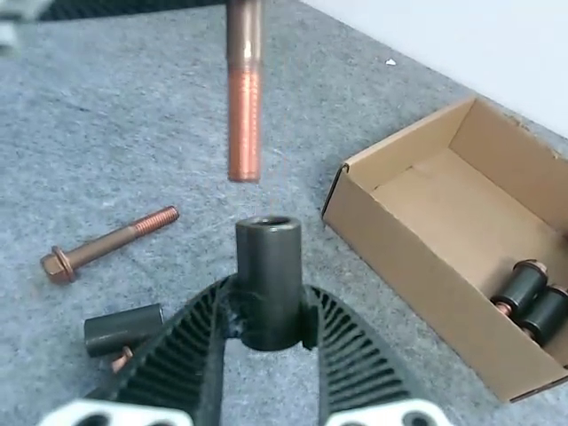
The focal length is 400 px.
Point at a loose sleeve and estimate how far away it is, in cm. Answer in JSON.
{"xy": [125, 330], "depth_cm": 18.5}
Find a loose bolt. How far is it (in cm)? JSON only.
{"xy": [107, 241], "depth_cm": 21.5}
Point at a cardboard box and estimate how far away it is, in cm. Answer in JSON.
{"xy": [399, 231], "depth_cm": 21.5}
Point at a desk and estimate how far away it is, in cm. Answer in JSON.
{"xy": [107, 132], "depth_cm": 27.8}
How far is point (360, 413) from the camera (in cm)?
7.5
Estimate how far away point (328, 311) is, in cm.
10.9
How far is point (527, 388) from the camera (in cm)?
19.5
